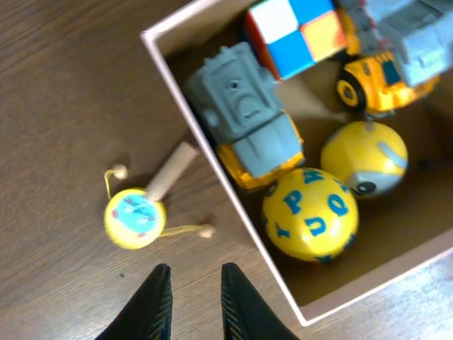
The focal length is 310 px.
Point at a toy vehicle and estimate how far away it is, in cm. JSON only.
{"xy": [249, 126], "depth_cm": 18.9}
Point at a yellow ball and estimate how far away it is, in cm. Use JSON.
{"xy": [310, 207], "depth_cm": 19.3}
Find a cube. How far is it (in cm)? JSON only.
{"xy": [293, 31], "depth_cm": 19.9}
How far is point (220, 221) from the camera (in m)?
0.273
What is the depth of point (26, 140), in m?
0.255
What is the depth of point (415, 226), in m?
0.203
